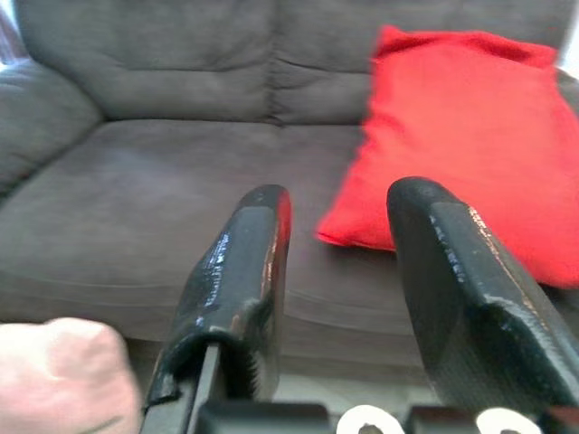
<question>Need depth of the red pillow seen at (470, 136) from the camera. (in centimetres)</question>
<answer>~56.6 cm</answer>
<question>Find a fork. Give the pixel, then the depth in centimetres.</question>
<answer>This image doesn't seem to have a fork in it.</answer>
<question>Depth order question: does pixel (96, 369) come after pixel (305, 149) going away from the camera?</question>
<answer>no</answer>
